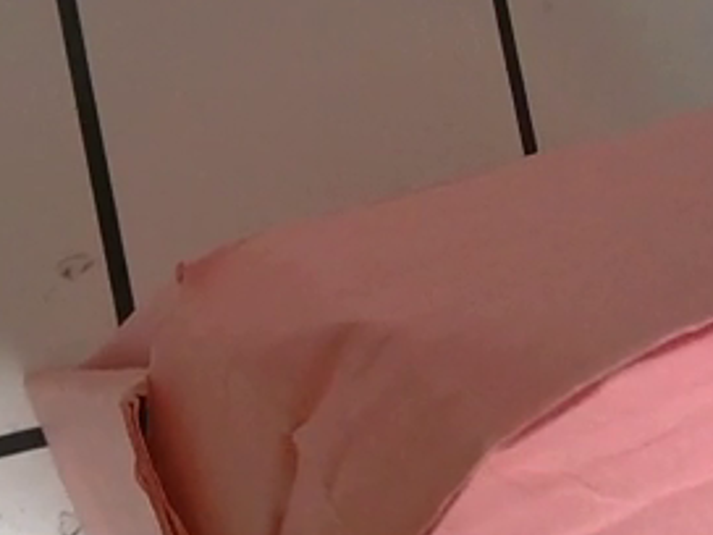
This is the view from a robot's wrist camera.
Input: So how far away from us is the spot at (693, 531) in this picture, in centimetres?
Output: about 12.6 cm
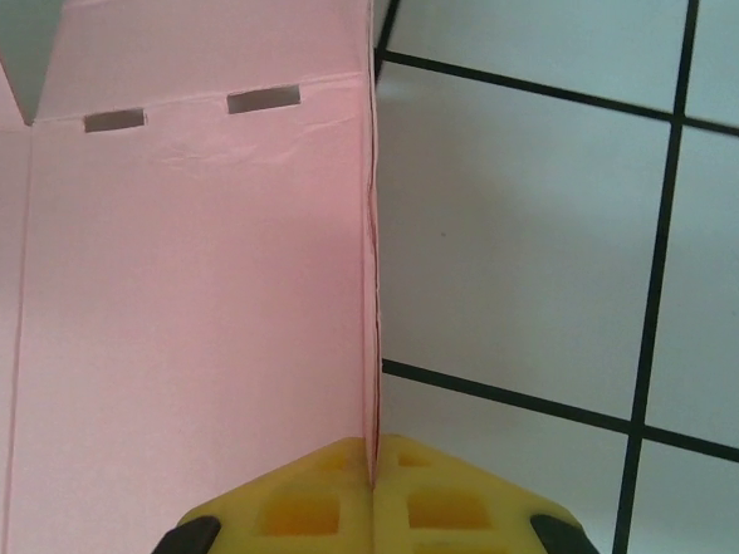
Input: So how far away from us is the spot at (69, 251) in this picture, in centimetres?
Output: about 13.0 cm
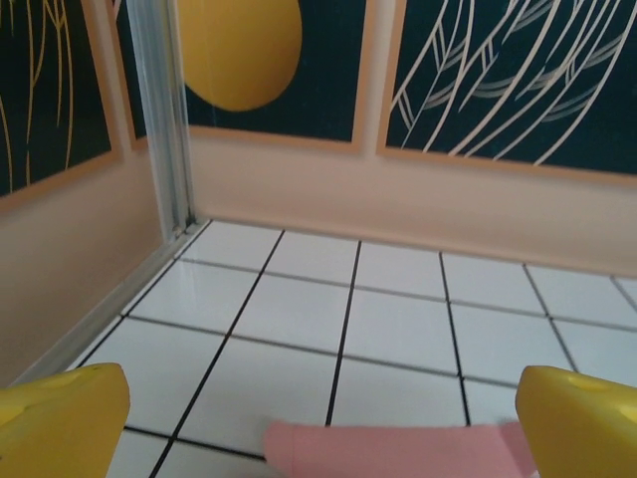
Input: So how far away from us is the spot at (226, 446) in this picture, in centimetres?
Output: about 25.7 cm
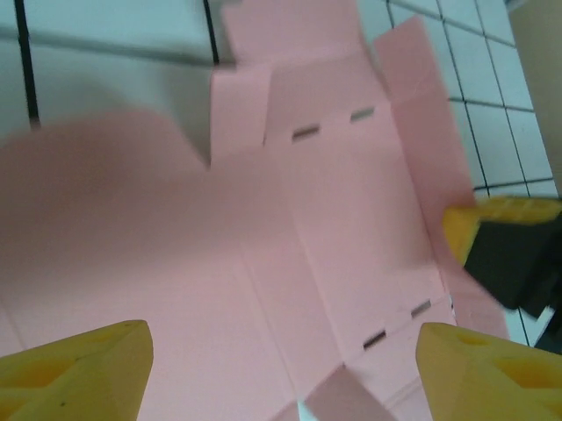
Input: So how far away from us is the spot at (248, 14) in this picture, in centimetres?
Output: about 20.7 cm
